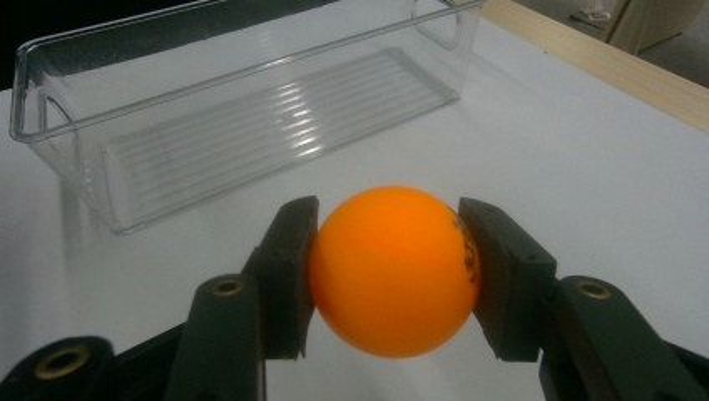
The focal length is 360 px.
[INFO] the orange ball breadth: 3 centimeters
[INFO] the orange ball observed depth: 6 centimeters
